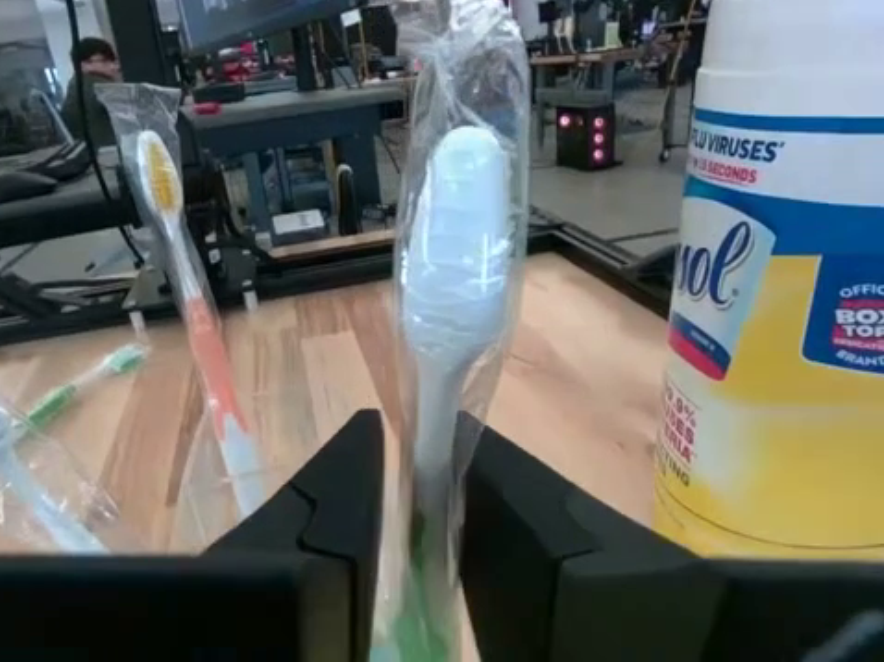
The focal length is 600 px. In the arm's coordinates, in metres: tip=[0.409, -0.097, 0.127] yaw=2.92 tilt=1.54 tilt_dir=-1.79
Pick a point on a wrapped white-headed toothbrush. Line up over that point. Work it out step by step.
Wrapped white-headed toothbrush: at (452, 237)
Going straight down, the gripper lands: below the picture
Error right in the picture ≈ 0.007 m
Error up in the picture ≈ -0.016 m (measured parallel to the ground, though from here the point appears above the landing spot)
Picture right, in the arm's axes = (cos(yaw), sin(yaw)) = (cos(2.92), sin(2.92)) = (-0.976, 0.220)
Picture up, in the arm's axes = (-sin(yaw), cos(yaw)) = (-0.220, -0.976)
Move = error right · picture right + error up · picture up = 0.007 · (-0.976, 0.220) + (-0.016) · (-0.220, -0.976) = (-0.003, 0.017) m
Goal = tip + move = (0.409, -0.097) + (-0.003, 0.017) = (0.406, -0.080) m
Length of the move = √((-0.003)² + 0.017²) = 0.017 m
Lined up before the move (within 0.02 m)? 0.017 < 0.02, so yes
